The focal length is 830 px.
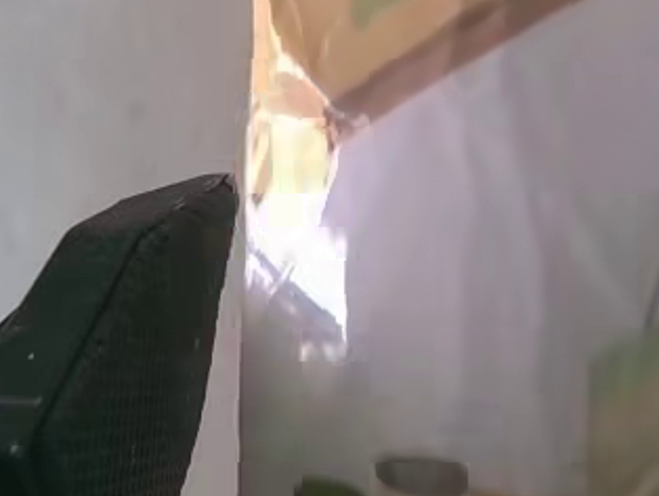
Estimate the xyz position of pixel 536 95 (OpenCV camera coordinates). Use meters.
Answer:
(0.016, -0.012, 0.064)

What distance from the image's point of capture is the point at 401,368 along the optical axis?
6.8cm

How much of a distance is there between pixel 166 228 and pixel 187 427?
2.2cm

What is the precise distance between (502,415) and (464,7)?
0.109 feet

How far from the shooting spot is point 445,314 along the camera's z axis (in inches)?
2.63

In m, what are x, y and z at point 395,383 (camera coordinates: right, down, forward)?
(0.005, 0.011, 0.068)

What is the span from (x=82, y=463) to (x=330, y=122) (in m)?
0.033

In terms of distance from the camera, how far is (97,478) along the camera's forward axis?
0.231ft

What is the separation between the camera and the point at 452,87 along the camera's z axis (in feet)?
0.218

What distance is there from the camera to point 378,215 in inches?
2.71

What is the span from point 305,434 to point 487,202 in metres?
0.024

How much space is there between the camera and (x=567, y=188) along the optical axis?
0.229 ft

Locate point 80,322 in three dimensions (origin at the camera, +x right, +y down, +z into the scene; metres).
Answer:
(-0.020, 0.006, 0.071)

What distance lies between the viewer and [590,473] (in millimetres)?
65

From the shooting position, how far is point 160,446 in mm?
82

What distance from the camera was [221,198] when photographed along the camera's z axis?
95 mm

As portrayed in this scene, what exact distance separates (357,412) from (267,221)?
0.68 inches
